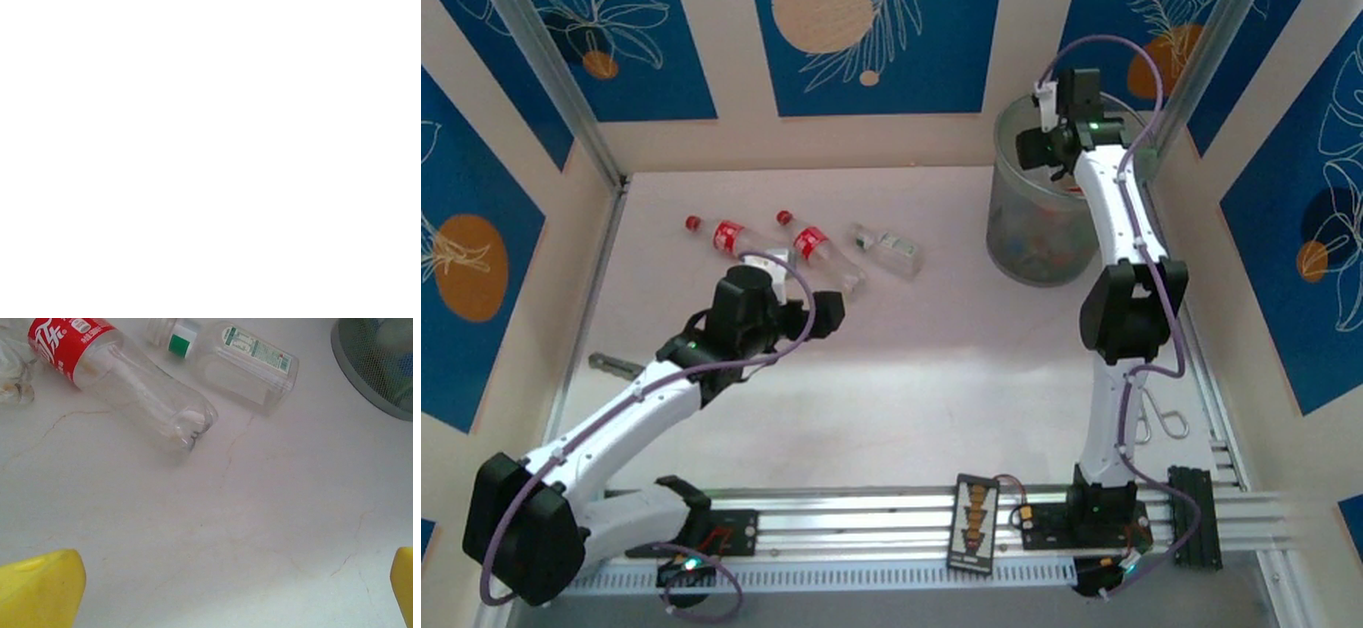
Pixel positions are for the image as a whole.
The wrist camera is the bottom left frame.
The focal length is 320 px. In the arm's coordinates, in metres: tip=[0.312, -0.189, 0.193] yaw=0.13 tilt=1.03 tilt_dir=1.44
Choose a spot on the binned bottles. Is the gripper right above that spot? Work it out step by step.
Binned bottles: pixel (411, 364)
Spot straight below the gripper: (144, 603)
Gap right in the picture: about 0.274 m
Gap up in the picture: about 0.265 m
Picture right, in the arm's axes = (cos(yaw), sin(yaw)) = (cos(0.13), sin(0.13)) = (0.992, 0.130)
Picture up, in the arm's axes = (-sin(yaw), cos(yaw)) = (-0.130, 0.992)
Move = gap right * picture right + gap up * picture up = 0.274 * (0.992, 0.130) + 0.265 * (-0.130, 0.992) = (0.237, 0.298) m
New position = tip + move = (0.312, -0.189) + (0.237, 0.298) = (0.549, 0.109) m
Length of the move = sqrt(0.237^2 + 0.298^2) = 0.381 m
Lined up (within 0.02 m)? 0.381 >= 0.02, so no
